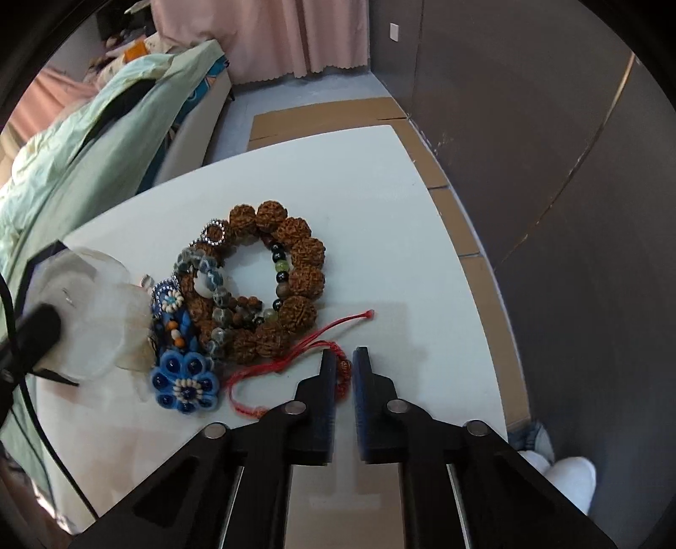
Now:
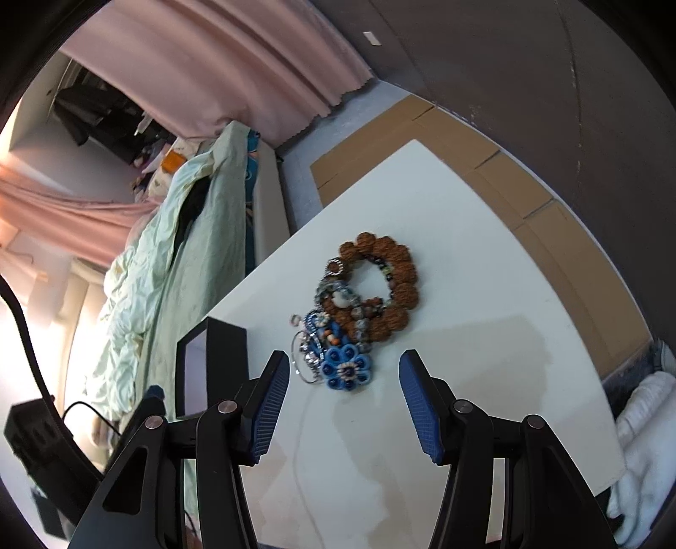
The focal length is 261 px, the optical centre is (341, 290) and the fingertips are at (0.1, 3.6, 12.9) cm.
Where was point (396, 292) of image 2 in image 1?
[284, 305]
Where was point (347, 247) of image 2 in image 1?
[242, 213]
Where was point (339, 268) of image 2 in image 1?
[220, 237]
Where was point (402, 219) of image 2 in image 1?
[330, 208]
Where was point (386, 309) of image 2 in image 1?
[262, 323]
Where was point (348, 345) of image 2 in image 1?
[195, 354]
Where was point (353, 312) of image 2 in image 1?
[214, 314]
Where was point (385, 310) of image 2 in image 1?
[261, 323]
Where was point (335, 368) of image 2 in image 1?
[170, 383]
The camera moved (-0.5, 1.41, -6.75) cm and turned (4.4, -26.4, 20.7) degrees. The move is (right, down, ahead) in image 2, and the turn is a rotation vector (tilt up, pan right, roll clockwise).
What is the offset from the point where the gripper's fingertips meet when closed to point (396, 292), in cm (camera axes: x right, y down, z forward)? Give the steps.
In image 1: (284, 305)
Lens distortion: small
With the camera's turn undone = (284, 305) rotated by (-4.4, 26.4, -20.7) degrees = (417, 323)
Disparity in y = 323 - 292 = 31 px
Pixels from centre = 323 - 290 = 33 px
Depth = (focal length × move down - pixels from centre × move ahead) / disparity = (261 × 1.41 - 33 × (-6.75)) / 31 = (368.01 - (-222.75)) / 31 = 590.76 / 31 = 19.1 cm
Right of the camera = (x - centre x) × depth / focal length = (396 - 341) × 19.1 / 261 = 4.0 cm
Down from the camera = (y - centre y) × depth / focal length = (292 - 290) × 19.1 / 261 = 0.1 cm
From the fingertips = (right, down, depth) - fingertips = (4.0, 0.1, 19.1) - (0.1, 3.6, 12.9) = (3.9, -3.5, 6.2) cm
Is that point where the fingertips would close? no
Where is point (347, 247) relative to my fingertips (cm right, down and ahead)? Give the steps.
In image 1: (242, 213)
Lens distortion: small
With the camera's turn undone = (242, 213) rotated by (-4.4, 26.4, -20.7) degrees = (350, 255)
Disparity in y = 255 - 247 = 8 px, too small to triangulate
Depth by eye ≈ 22.1 cm
Right of the camera = (x - centre x) × depth / focal length = (347 - 341) × 22.1 / 261 = 0.5 cm
Down from the camera = (y - centre y) × depth / focal length = (247 - 290) × 22.1 / 261 = -3.6 cm
From the fingertips = (right, down, depth) - fingertips = (0.5, -3.6, 22.1) - (0.1, 3.6, 12.9) = (0.4, -7.2, 9.2) cm
Is that point where the fingertips would close? no
